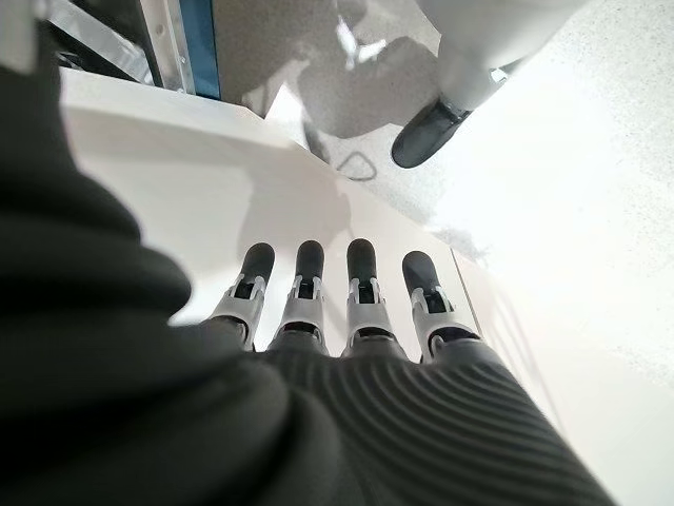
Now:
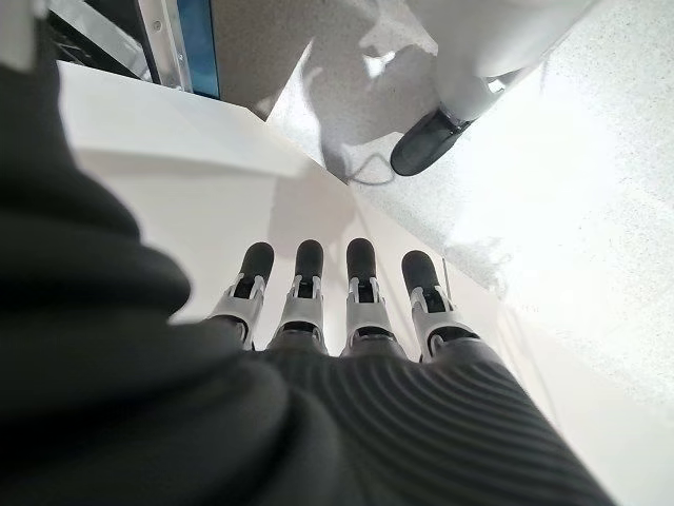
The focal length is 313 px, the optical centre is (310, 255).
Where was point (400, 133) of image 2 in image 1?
[398, 125]
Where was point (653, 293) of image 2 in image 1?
[652, 270]
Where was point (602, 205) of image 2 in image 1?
[600, 186]
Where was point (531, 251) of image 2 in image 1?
[532, 235]
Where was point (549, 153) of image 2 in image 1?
[546, 138]
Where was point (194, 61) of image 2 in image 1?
[195, 63]
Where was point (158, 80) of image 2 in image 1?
[161, 83]
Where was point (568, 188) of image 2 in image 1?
[566, 172]
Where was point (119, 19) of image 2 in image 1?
[118, 25]
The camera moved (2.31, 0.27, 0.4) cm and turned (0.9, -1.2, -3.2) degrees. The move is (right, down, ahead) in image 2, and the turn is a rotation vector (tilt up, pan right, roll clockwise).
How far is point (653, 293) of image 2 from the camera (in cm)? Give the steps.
Match in image 1: (652, 270)
Lens distortion: too large to triangulate
Estimated depth ≈ 47.3 cm
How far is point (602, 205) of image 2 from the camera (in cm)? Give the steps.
Match in image 1: (600, 186)
Lens distortion: small
With the camera's turn undone = (600, 186) rotated by (-0.9, 1.2, 3.2) degrees = (615, 207)
Shift in x = 615 - 602 = 13 px
Pixels from centre = 615 - 310 = 305 px
Depth = (focal length × move right - pixels from centre × move ahead) / shift = (313 × 2.31 - 305 × 0.4) / 13 = (723.03 - 122) / 13 = 601.03 / 13 = 46.2 cm
